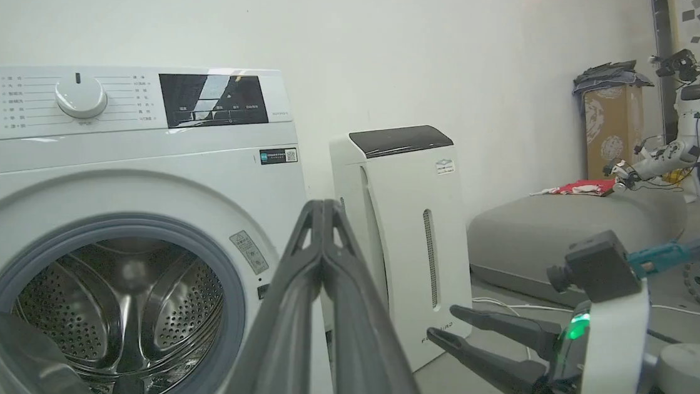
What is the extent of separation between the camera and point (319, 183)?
1.10 metres

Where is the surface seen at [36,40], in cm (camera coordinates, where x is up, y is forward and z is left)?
(37.2, 61.9, 74.1)

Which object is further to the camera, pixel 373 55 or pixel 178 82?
pixel 373 55

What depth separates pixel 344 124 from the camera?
3.679ft

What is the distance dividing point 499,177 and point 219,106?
4.786 feet

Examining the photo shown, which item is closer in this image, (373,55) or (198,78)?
(198,78)

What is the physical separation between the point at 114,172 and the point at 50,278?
16.1 centimetres

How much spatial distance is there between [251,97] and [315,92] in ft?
2.07

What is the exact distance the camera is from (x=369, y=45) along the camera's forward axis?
45.18 inches

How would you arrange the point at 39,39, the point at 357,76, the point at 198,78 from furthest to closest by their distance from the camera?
the point at 357,76 > the point at 39,39 > the point at 198,78

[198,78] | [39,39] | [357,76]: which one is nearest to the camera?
[198,78]

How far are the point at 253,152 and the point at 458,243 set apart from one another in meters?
0.77

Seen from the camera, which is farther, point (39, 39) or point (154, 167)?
point (39, 39)

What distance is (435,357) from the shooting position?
979 millimetres

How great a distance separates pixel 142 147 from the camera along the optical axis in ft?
1.26

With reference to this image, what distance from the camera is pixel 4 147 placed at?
0.991 feet

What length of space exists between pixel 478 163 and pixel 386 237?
33.56 inches

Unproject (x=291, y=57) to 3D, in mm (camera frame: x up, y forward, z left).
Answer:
(470, 1001, 201)

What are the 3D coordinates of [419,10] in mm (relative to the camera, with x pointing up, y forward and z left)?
(776, 1250, -286)

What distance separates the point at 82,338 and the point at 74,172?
0.772 ft

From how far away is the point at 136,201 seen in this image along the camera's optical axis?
15.54 inches

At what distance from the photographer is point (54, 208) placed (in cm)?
34.4

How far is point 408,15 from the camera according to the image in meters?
1.23
